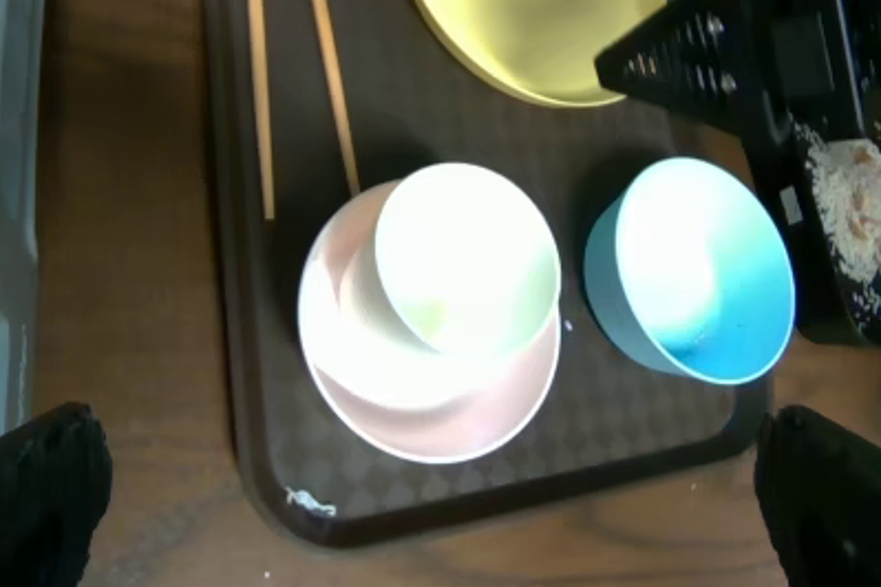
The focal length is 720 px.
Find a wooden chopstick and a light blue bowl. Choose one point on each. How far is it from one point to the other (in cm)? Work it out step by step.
Wooden chopstick: pixel (330, 71), depth ~ 36.8 cm
Light blue bowl: pixel (690, 276), depth ~ 41.5 cm
Offset across the image ~ 23.0 cm
Depth offset = 41.5 - 36.8 = 4.7 cm
Distance = sqrt(offset across the image**2 + depth offset**2) = sqrt(23.0**2 + 4.7**2) = 23.5 cm
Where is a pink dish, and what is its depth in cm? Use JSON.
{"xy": [449, 433], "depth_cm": 31.8}
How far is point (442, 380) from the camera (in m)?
0.32
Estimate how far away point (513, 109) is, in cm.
41.2
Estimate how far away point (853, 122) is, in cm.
23.2
